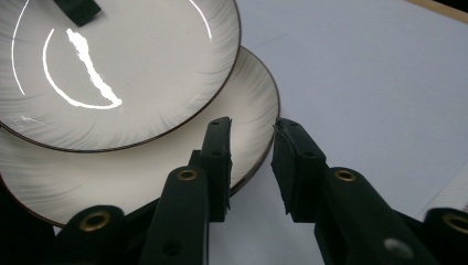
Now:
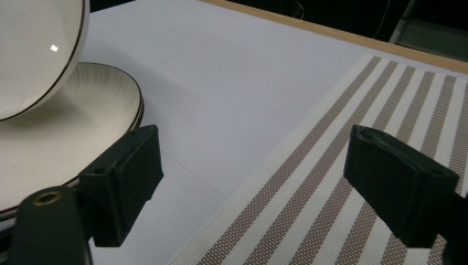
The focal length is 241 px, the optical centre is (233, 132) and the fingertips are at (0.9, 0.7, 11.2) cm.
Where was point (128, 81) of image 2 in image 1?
[264, 77]
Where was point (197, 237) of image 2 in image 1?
out of view
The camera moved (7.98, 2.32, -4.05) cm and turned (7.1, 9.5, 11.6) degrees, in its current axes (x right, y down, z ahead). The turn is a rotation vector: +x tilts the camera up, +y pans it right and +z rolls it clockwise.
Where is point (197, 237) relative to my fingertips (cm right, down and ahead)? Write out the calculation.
Same point in image 1: out of view, so can't triangulate
Estimated depth ≈ 16.3 cm
Right of the camera = (x - centre x) * depth / focal length = (197 - 233) * 16.3 / 241 = -2.4 cm
Down from the camera = (y - centre y) * depth / focal length = (237 - 132) * 16.3 / 241 = 7.1 cm
From the fingertips = (right, down, depth) - fingertips = (-2.4, 7.1, 16.3) - (0.9, 0.7, 11.2) = (-3.3, 6.4, 5.1) cm
Between the fingers? no
